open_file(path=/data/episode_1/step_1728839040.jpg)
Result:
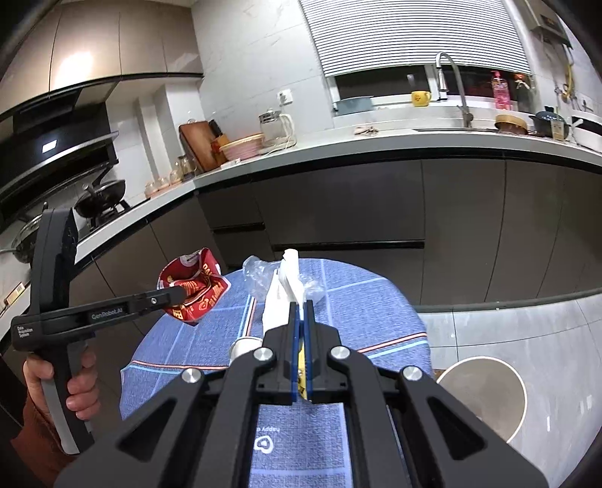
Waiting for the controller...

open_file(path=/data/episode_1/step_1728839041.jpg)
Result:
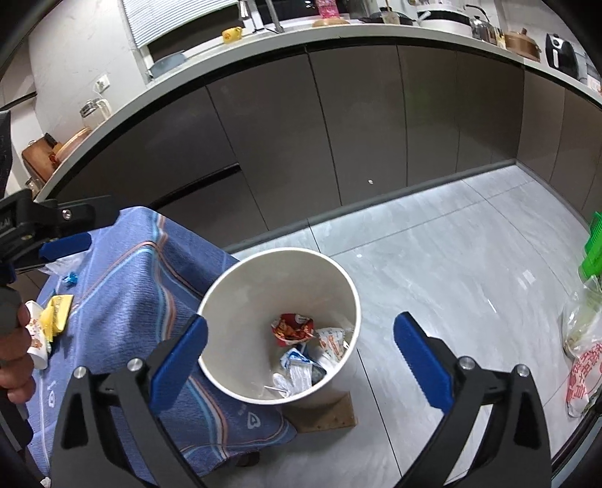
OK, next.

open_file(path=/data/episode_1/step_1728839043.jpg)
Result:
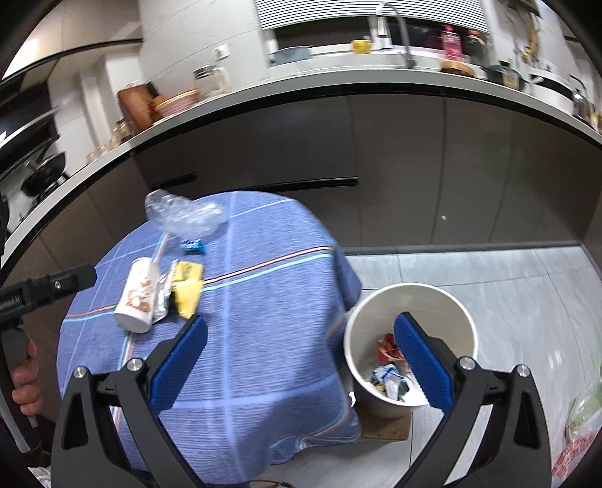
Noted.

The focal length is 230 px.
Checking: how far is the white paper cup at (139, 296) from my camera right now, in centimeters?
22.6 cm.
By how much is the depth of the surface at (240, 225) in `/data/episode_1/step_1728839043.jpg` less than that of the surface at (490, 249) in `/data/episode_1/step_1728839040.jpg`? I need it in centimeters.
31.0 cm.
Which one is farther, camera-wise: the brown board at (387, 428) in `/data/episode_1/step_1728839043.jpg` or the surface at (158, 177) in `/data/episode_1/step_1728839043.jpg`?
The surface at (158, 177) in `/data/episode_1/step_1728839043.jpg`.
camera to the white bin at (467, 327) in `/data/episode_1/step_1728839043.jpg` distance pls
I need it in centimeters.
26.3 cm.
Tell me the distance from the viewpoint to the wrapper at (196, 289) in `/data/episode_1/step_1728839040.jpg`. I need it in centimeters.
21.2 cm.
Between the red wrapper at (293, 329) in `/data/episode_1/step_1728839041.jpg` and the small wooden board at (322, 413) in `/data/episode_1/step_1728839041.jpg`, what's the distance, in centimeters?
17.5 cm.
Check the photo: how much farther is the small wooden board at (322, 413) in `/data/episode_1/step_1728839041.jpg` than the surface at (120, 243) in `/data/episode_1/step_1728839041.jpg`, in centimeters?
9.1 cm.
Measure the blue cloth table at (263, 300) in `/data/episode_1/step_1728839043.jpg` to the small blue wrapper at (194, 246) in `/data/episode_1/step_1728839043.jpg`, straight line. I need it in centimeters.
17.1 cm.
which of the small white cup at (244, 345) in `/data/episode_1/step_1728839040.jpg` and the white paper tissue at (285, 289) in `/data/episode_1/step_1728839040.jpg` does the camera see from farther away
The small white cup.
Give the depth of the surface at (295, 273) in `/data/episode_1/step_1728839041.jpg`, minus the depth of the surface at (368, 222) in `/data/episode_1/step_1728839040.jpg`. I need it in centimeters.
-52.5 cm.
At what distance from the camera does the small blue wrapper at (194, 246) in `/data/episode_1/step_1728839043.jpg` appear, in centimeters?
34.3 cm.
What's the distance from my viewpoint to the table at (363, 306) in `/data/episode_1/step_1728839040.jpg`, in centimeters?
37.6 cm.
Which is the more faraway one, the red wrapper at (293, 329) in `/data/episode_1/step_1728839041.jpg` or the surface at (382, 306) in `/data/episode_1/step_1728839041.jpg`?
The surface at (382, 306) in `/data/episode_1/step_1728839041.jpg`.
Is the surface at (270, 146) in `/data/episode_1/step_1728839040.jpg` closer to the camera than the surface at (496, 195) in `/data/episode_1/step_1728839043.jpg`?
No.
